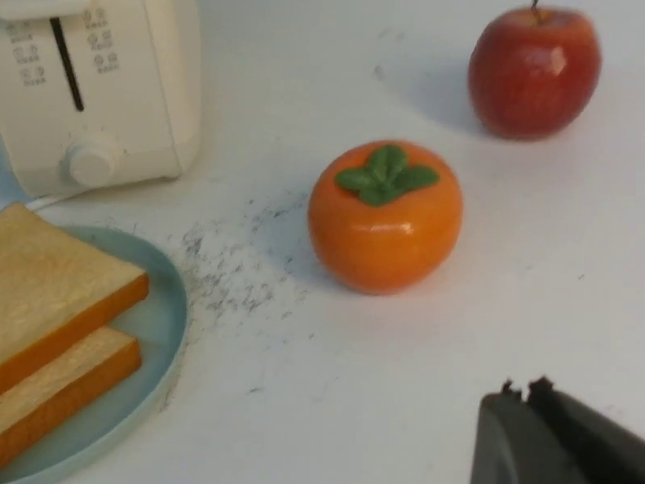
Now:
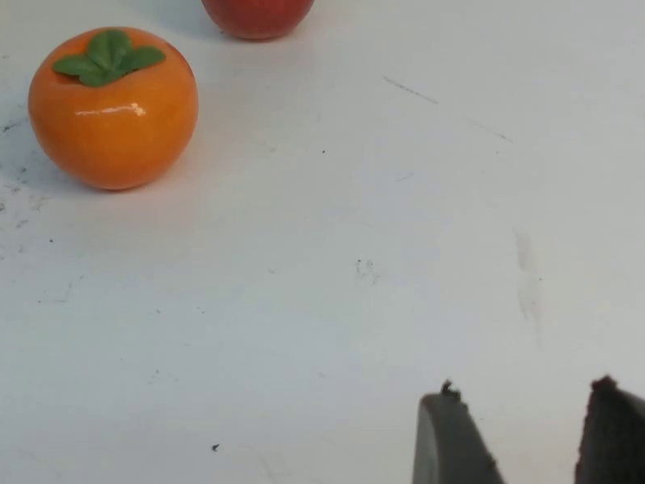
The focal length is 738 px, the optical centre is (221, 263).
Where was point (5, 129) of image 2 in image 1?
[275, 215]
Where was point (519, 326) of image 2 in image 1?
out of view
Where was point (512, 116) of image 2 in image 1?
out of view
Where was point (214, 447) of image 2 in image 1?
out of view
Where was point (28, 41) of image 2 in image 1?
[299, 125]
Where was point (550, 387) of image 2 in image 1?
out of view
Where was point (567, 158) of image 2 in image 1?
out of view
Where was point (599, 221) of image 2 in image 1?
out of view
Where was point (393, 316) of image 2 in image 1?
hidden
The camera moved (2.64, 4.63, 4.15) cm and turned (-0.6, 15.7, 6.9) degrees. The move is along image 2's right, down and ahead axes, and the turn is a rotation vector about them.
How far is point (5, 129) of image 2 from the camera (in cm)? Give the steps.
Same point in image 1: (275, 215)
Lens distortion: small
Corrected for the turn = (275, 215) rotated by (0.6, -15.7, -6.9) degrees = (64, 212)
Parallax in y = 212 - 129 = 83 px
Pixels from centre = 212 - 263 = -51 px
Depth = (focal length · move down - pixels from centre · move ahead) / parallax = (738 · 4.63 - (-51) · 4.15) / 83 = (3416.94 - (-211.65)) / 83 = 3628.59 / 83 = 43.7 cm
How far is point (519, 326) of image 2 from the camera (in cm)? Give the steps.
Same point in image 1: out of view, so can't triangulate
Depth ≈ 29.4 cm
